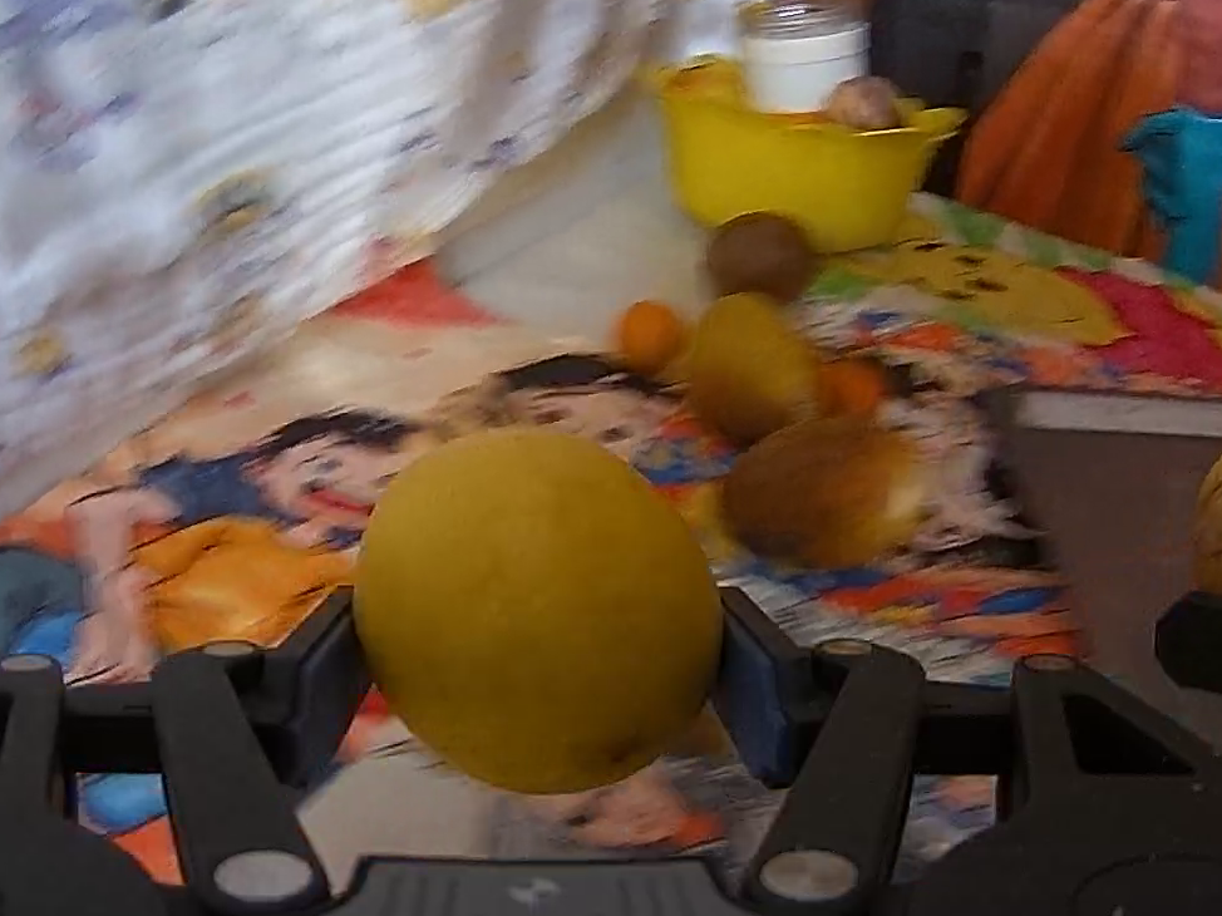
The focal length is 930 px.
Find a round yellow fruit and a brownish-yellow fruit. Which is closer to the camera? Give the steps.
Round yellow fruit: at (538, 616), depth: about 11.7 cm
Brownish-yellow fruit: at (831, 492), depth: about 28.3 cm
Depths: 11.7 < 28.3
Closer: round yellow fruit
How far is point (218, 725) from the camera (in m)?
0.083
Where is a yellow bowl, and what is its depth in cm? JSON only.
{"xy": [844, 186], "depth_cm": 53.0}
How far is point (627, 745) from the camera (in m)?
0.120
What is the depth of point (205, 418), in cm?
34.6
